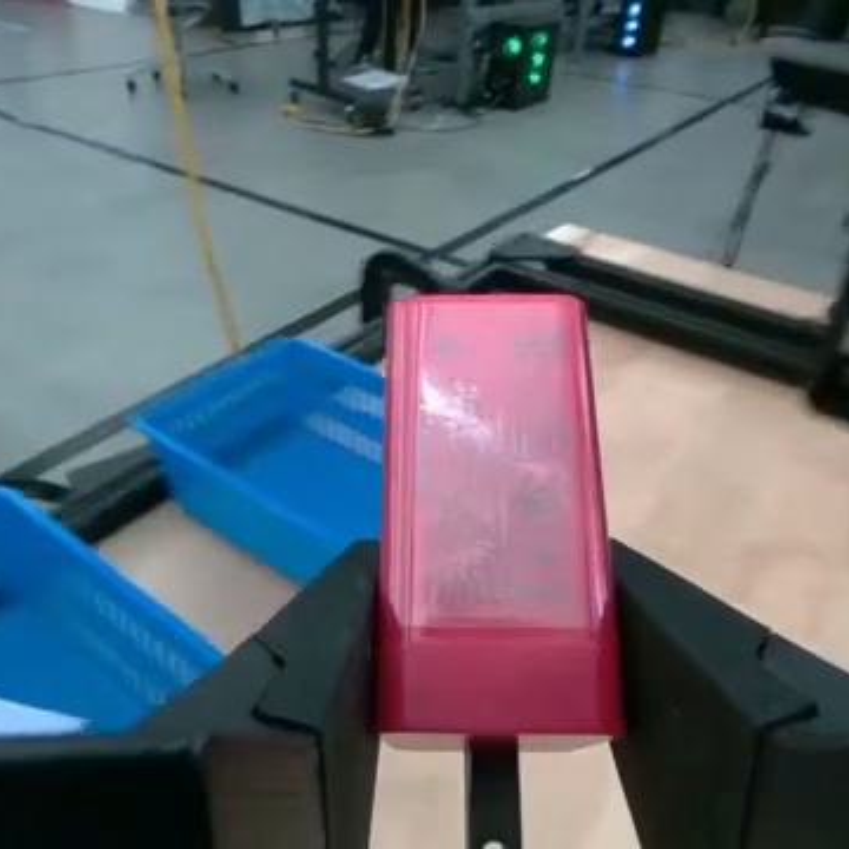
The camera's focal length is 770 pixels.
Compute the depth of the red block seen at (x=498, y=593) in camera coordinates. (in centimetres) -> 7.9cm.
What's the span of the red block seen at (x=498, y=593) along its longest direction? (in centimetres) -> 5.0cm.
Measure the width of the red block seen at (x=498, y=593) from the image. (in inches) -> 0.9in.
